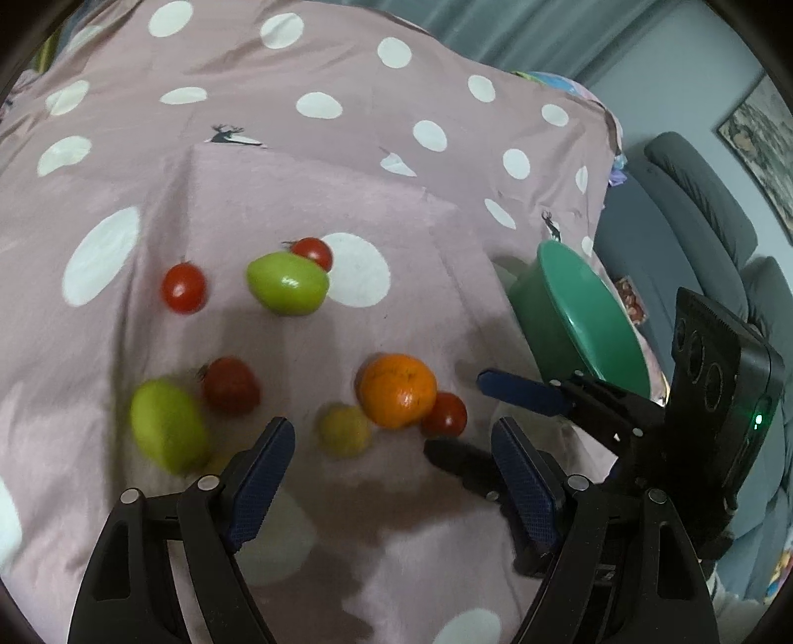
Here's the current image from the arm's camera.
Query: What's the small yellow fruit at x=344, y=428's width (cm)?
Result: Roughly 2.8 cm.
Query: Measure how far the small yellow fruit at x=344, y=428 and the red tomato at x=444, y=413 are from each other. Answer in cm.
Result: Roughly 6.2 cm.
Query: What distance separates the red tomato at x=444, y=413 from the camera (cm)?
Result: Roughly 17.5 cm.
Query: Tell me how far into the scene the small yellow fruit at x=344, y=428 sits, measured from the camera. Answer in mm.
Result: Roughly 145 mm.
